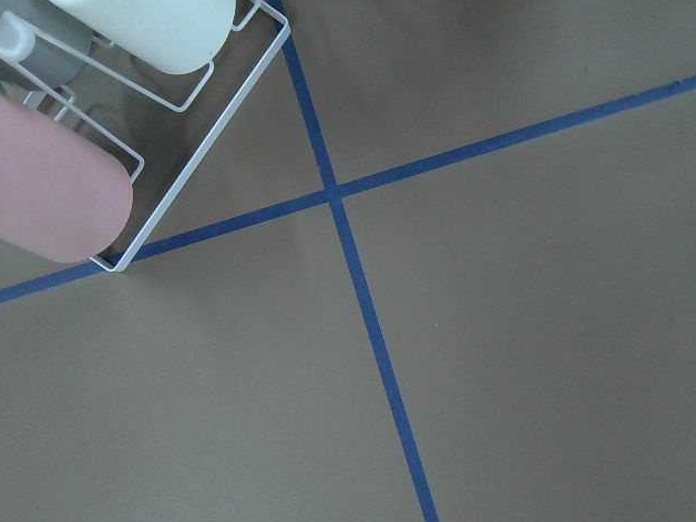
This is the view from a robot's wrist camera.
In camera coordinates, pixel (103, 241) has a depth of 12.5 in.
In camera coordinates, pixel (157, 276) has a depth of 15.2 in.
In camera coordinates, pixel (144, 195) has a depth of 15.2 in.
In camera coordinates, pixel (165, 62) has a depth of 11.5 in.
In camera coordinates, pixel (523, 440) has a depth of 14.7 in.
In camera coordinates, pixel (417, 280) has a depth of 14.9 in.
